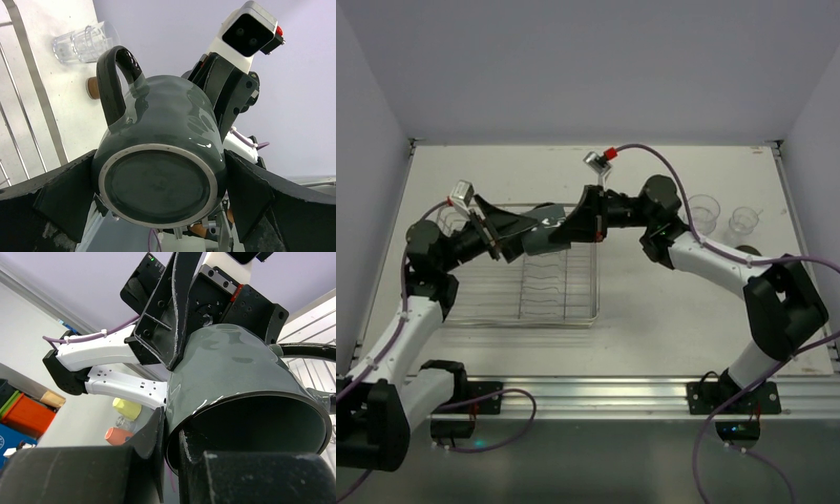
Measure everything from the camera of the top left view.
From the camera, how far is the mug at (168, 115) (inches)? 4.5 inches
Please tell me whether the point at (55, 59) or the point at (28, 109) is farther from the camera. the point at (55, 59)
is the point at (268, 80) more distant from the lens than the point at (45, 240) yes
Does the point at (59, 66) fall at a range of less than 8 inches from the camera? no
